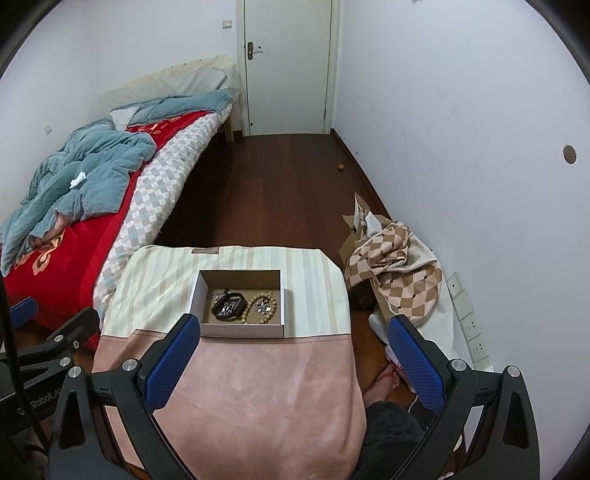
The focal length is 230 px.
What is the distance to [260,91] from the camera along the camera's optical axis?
178.4cm

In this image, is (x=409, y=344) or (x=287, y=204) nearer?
(x=409, y=344)

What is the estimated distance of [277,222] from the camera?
4.244 feet

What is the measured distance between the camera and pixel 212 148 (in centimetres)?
195.2

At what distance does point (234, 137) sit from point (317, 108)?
91.3cm

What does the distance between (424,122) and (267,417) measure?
3.704 feet

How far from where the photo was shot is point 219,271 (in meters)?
0.444

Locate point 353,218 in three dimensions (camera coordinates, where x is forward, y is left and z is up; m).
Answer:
(1.019, -0.275, 0.147)

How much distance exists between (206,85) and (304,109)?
1005mm

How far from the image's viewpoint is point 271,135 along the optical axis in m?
2.165

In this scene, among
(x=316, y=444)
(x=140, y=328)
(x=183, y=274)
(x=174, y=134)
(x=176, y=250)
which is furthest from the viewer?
(x=174, y=134)

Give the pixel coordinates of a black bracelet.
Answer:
[230,307]

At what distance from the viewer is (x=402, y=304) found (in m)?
0.725

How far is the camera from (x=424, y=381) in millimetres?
70

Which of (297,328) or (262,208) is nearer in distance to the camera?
(297,328)

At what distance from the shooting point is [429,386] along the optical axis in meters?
0.066

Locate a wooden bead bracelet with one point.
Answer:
[255, 305]

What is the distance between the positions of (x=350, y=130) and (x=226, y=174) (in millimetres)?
1094

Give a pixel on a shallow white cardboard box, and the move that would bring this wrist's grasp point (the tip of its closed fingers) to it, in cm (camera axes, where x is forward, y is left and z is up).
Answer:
(242, 330), offset (25.8, 9.5, -10.8)

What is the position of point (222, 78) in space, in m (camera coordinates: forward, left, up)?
(1.502, 0.633, 1.516)
